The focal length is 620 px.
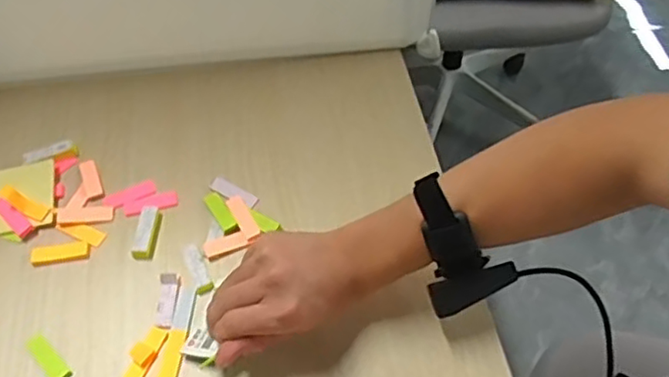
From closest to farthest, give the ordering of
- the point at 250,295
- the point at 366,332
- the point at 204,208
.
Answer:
1. the point at 250,295
2. the point at 366,332
3. the point at 204,208

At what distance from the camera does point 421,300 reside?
1.728ft

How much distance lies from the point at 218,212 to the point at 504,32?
2.556ft

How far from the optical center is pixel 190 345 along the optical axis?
0.507 metres

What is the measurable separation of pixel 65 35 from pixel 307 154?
302 mm

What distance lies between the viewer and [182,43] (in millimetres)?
706

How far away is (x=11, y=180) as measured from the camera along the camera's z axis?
0.608 meters

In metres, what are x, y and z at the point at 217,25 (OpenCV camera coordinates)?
(-0.133, -0.186, 0.708)

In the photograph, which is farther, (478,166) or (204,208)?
(204,208)

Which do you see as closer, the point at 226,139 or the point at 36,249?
the point at 36,249

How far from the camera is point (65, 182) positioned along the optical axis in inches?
24.19

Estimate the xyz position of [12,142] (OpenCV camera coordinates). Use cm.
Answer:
(-34.2, -4.9, 65.6)

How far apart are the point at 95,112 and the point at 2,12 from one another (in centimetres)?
13.7

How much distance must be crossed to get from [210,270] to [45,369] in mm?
155

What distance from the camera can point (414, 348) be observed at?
513mm

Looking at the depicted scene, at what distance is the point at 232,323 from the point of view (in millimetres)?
453

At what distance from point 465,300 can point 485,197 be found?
8.8cm

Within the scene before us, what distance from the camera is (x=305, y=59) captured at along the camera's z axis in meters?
0.714

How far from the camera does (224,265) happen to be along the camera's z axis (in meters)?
0.557

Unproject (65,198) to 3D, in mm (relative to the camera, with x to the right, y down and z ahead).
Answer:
(-263, 10, 604)

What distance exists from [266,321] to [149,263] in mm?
171

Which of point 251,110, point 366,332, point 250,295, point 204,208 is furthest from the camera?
point 251,110

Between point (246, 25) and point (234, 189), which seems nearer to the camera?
point (234, 189)
